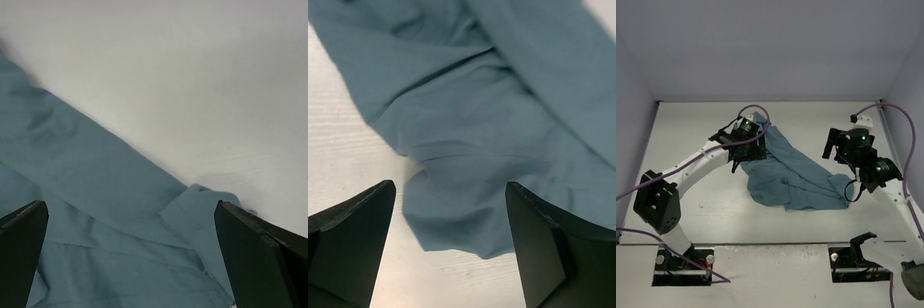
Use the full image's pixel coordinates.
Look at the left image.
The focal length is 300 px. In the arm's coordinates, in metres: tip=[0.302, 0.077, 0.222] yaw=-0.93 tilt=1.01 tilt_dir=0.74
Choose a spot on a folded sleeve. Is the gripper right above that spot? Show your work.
Folded sleeve: pixel (117, 235)
Spot straight below the gripper: (161, 208)
Gap right in the picture ~ -0.055 m
Gap up in the picture ~ -0.032 m
Picture right, in the arm's axes = (cos(yaw), sin(yaw)) = (cos(-0.93), sin(-0.93)) = (0.598, -0.802)
Picture up, in the arm's axes = (-sin(yaw), cos(yaw)) = (0.802, 0.598)
Move = gap right * picture right + gap up * picture up = -0.055 * (0.598, -0.802) + (-0.032) * (0.802, 0.598) = (-0.059, 0.025) m
Target = tip + move = (0.302, 0.077) + (-0.059, 0.025) = (0.243, 0.102) m
Distance to move = sqrt((-0.059)**2 + 0.025**2) = 0.064 m
Lined up (within 0.02 m)? 0.064 >= 0.02, so no
